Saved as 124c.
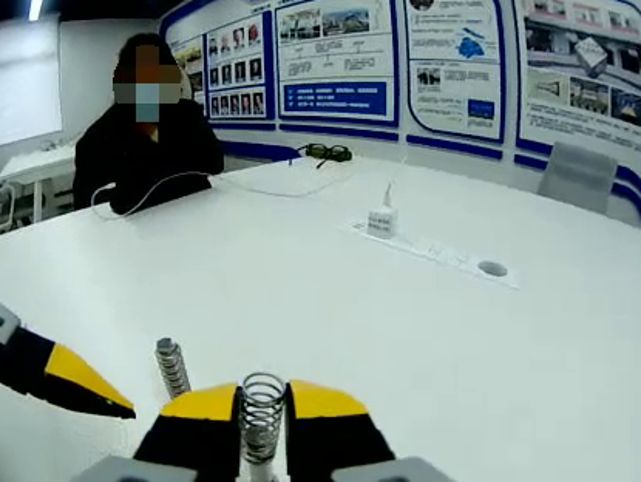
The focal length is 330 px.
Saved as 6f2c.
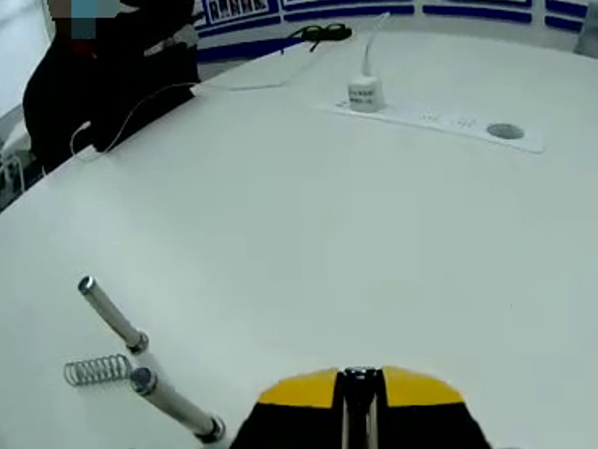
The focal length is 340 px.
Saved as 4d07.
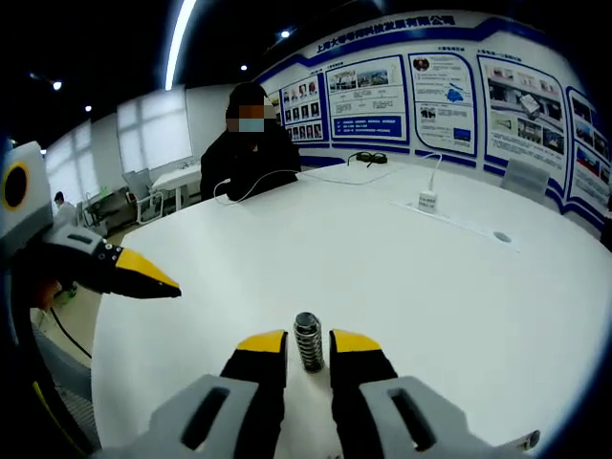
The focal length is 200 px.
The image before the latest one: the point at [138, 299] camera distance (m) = 0.23
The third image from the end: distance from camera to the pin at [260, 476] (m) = 0.13
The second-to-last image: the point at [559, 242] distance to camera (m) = 0.18
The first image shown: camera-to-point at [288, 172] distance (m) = 0.85
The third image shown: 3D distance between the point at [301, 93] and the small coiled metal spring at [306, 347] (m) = 3.46
